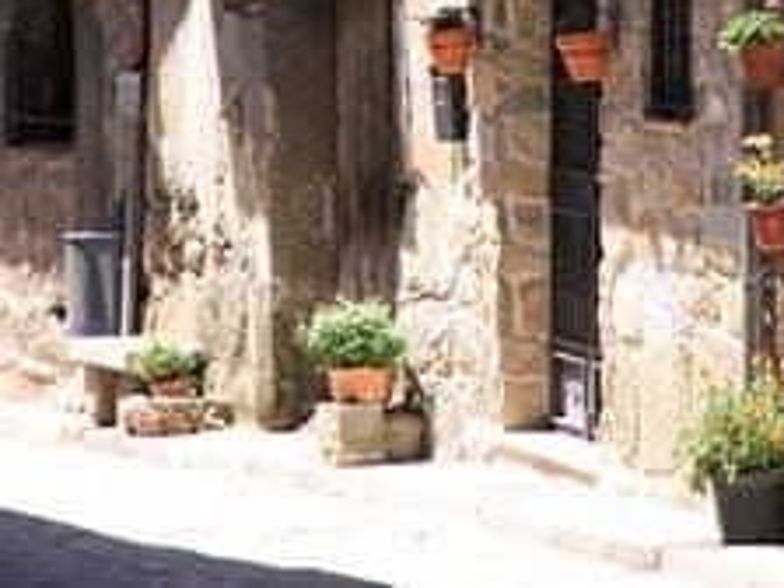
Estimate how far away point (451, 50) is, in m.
22.203
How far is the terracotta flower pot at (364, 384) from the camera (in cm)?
2257.8
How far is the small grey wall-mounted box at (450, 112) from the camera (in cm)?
2231.2
